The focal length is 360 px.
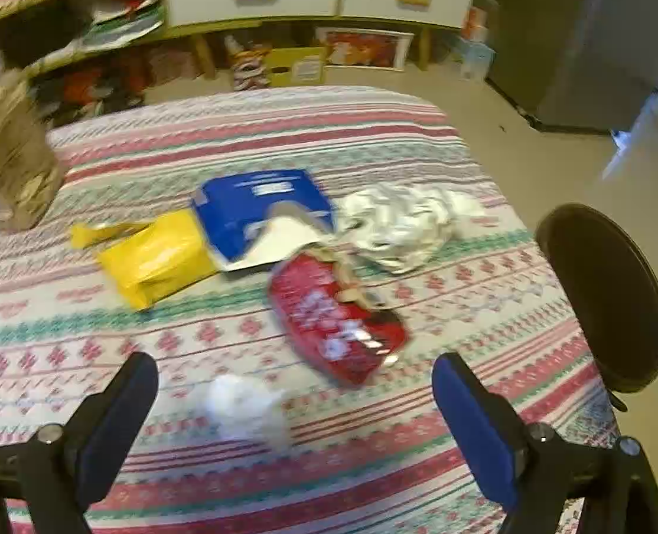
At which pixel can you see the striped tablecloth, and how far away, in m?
(15,313), 0.197 m

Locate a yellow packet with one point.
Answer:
(156, 260)

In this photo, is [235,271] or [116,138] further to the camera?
[116,138]

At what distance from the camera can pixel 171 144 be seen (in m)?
0.313

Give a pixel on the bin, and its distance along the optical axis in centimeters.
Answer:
(605,301), 45.0 centimeters

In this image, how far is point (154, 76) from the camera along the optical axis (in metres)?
0.893

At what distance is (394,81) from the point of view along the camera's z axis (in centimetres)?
107.4

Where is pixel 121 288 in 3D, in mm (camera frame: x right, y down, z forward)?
(-135, 15, 211)

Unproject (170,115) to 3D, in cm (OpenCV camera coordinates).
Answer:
(-16.6, -16.2, 33.7)

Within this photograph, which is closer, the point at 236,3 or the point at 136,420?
the point at 136,420

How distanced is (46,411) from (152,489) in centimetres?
8.7

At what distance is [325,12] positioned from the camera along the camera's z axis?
85.1 centimetres

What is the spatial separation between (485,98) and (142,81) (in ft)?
3.746

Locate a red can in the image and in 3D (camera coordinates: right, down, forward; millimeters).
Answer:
[336, 325], at (4, 31, 194)

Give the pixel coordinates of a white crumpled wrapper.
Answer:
(404,225)

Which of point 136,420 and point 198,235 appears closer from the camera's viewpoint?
point 136,420

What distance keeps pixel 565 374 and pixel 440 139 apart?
0.282 metres

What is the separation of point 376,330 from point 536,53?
126.1 cm

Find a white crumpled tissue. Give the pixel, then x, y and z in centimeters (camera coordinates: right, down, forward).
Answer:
[248,410], at (-4.5, 8.3, 19.4)

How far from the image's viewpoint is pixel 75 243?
0.233 meters

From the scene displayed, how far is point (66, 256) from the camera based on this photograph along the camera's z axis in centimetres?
23.0

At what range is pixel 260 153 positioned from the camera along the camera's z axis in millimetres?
321

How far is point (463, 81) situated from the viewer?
1.173 m
